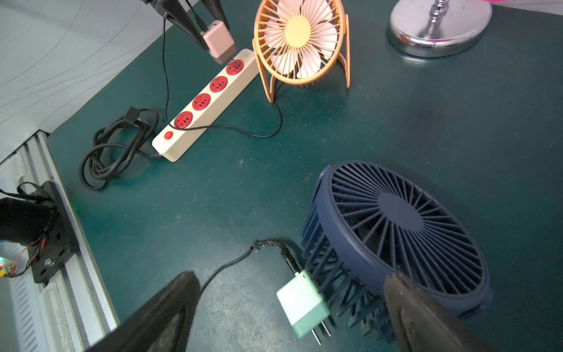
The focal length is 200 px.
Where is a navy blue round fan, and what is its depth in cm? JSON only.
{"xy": [399, 219], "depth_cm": 16.2}
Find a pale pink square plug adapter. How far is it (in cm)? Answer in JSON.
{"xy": [218, 42], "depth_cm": 30.6}
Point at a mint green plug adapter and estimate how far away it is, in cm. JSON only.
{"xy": [303, 304], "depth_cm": 20.4}
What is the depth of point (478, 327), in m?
0.189
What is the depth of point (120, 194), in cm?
36.1
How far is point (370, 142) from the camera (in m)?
0.294
